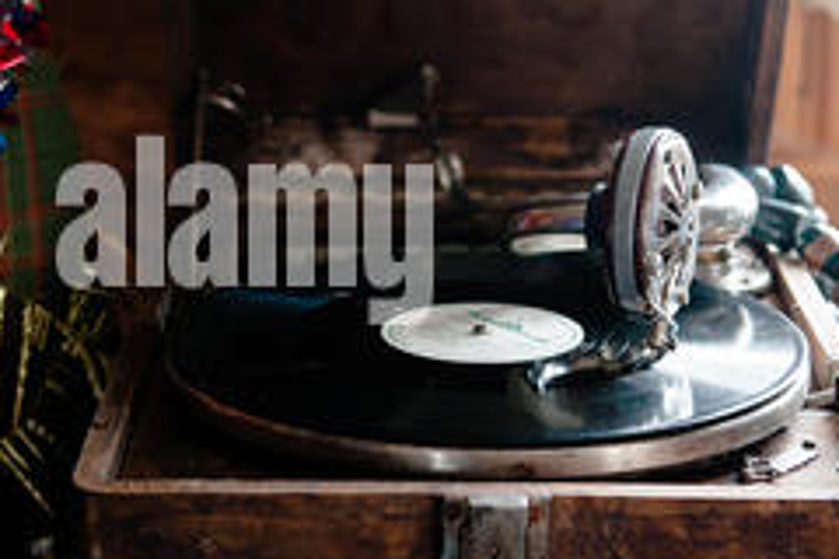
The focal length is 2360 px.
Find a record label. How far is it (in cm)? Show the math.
Pixel: (480, 333)
Edges: (382, 330), (582, 333)
Apparent span = √((582 - 382)² + (333 - 330)²) = 200 px
Actual span ≈ 8.0 cm
Distance from the camera = focal length × actual span / apparent span = 2360 × 8.0 / 200 = 94.4 cm
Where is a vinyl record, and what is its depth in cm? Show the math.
Pixel: (480, 403)
Edges: (173, 368), (802, 389)
Apparent span = √((802 - 173)² + (389 - 368)²) = 629 px
Actual span ≈ 23.7 cm
Distance from the camera = focal length × actual span / apparent span = 2360 × 23.7 / 629 = 88.9 cm
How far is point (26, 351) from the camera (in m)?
1.01
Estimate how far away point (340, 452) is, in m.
0.85
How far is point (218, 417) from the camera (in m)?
0.89
